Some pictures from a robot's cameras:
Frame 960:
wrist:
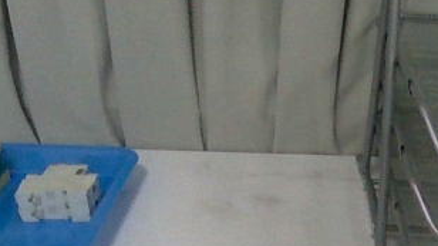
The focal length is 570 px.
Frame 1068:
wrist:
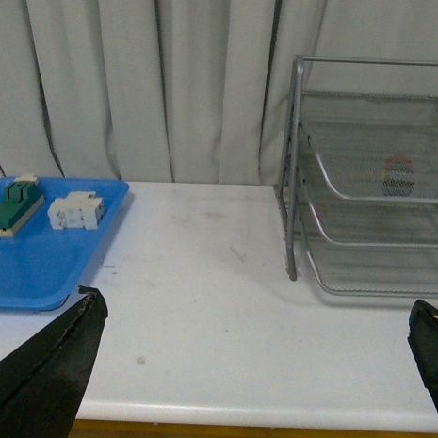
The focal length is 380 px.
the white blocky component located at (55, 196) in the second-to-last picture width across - 8 centimetres
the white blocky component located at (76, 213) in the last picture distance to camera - 59 centimetres
